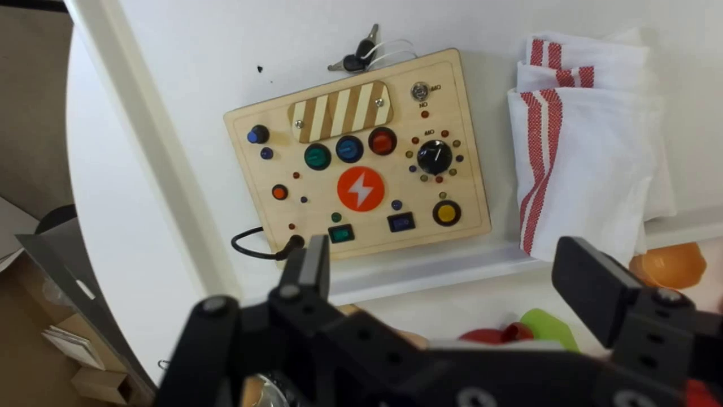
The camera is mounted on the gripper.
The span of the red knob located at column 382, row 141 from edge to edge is 22 mm.
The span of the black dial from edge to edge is 26 mm.
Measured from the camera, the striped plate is 320 mm away.
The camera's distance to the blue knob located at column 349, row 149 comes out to 327 mm.
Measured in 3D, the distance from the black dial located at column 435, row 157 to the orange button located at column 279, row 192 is 135 mm.
